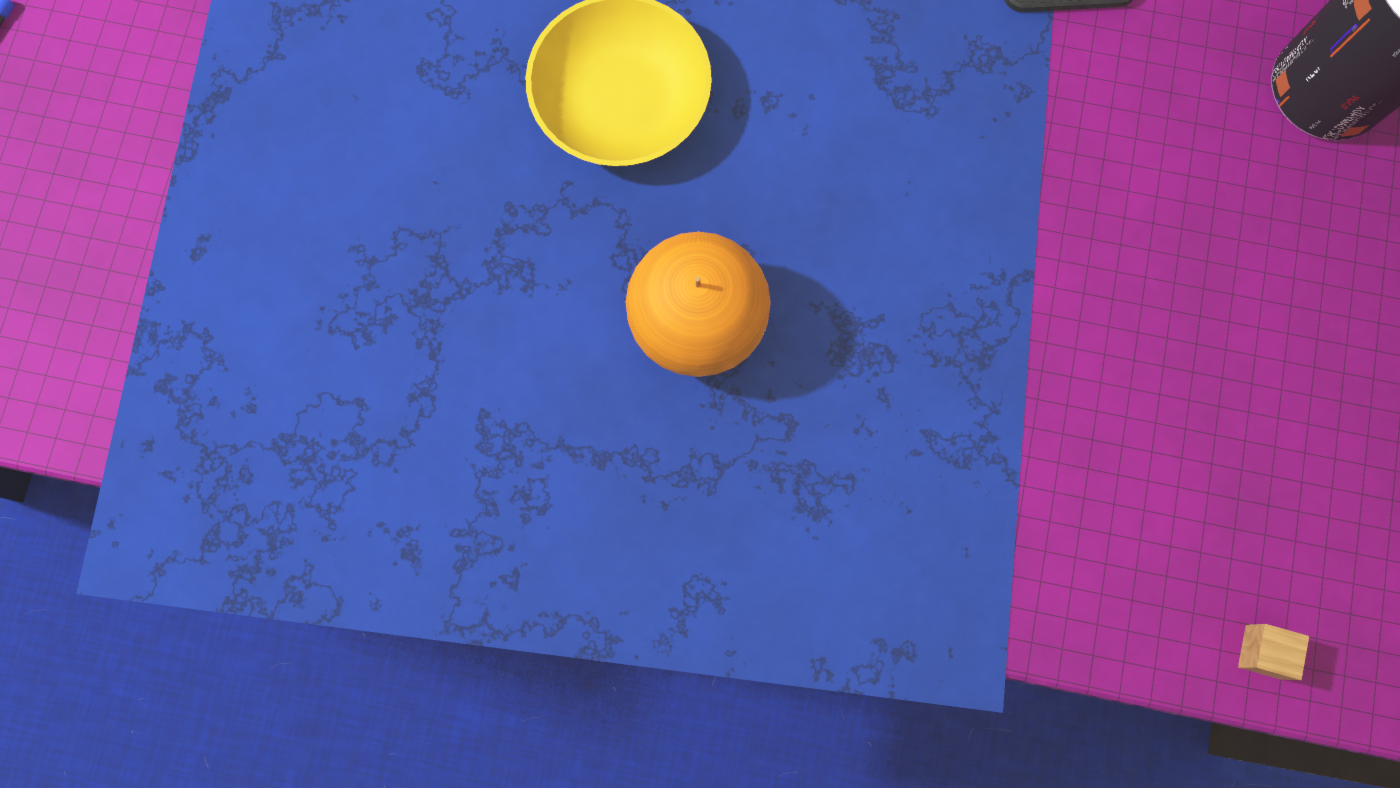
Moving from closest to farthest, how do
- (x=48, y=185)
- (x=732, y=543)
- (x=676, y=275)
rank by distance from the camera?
(x=676, y=275) < (x=732, y=543) < (x=48, y=185)

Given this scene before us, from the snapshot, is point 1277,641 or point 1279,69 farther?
point 1279,69

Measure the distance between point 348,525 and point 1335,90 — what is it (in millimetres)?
566

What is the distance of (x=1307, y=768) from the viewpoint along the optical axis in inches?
43.97

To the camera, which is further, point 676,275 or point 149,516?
point 149,516

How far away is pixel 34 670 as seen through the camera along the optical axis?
1.36m

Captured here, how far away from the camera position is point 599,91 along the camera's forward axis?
0.70 metres

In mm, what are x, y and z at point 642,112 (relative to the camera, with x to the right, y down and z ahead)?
(-32, -158, 696)

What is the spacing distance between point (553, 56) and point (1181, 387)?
38.8cm

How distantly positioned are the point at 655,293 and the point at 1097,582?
10.80 inches

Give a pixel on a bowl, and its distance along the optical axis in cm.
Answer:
(618, 80), 70.0 cm

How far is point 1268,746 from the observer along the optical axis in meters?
1.20

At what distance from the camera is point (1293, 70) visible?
67.3cm

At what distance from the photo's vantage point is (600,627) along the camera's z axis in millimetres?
641

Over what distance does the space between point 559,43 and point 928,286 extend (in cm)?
24.5

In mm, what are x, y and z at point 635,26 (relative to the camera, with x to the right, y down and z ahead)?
(-36, -207, 699)

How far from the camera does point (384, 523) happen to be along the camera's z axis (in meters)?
0.65

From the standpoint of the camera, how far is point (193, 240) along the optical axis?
0.69 m
